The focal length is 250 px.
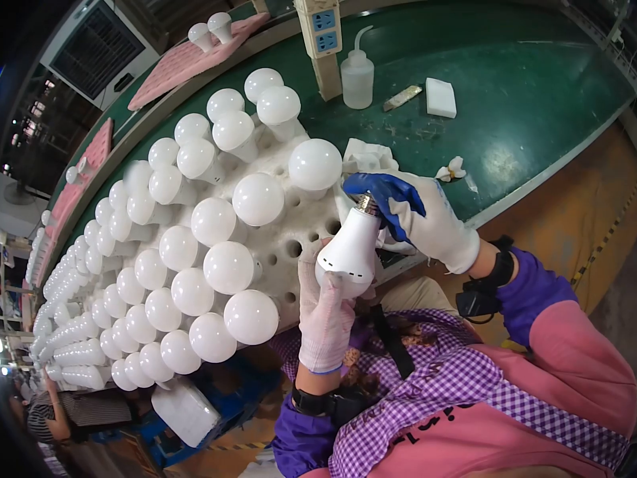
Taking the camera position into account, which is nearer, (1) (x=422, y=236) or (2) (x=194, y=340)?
(1) (x=422, y=236)

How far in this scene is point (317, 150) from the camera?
279mm

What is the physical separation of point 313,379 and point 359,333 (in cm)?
16.3

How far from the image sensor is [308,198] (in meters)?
0.360

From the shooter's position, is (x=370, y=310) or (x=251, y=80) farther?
(x=370, y=310)

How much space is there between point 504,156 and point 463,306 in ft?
1.174

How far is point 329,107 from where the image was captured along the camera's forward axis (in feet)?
1.524

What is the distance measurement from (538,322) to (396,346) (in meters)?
0.212

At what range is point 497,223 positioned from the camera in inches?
44.00

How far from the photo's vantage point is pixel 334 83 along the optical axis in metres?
0.413

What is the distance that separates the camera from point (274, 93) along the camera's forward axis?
312 millimetres

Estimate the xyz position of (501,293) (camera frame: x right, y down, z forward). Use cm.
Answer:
(23.4, 7.2, 24.4)

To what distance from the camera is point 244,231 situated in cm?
37.2

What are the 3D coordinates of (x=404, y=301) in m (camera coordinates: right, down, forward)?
(0.173, 0.129, 0.463)

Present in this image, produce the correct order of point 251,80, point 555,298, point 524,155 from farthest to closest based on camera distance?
point 524,155 > point 251,80 > point 555,298

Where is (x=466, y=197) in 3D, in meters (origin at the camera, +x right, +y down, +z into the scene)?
(0.269, -0.076, 0.384)

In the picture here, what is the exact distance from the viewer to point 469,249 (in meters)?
0.219

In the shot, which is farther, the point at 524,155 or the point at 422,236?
the point at 524,155

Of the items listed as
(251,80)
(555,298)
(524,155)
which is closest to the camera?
(555,298)

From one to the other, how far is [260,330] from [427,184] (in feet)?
0.777

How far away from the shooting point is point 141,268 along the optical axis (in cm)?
29.5

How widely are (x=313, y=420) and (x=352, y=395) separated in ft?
0.217

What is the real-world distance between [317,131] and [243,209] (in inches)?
10.57
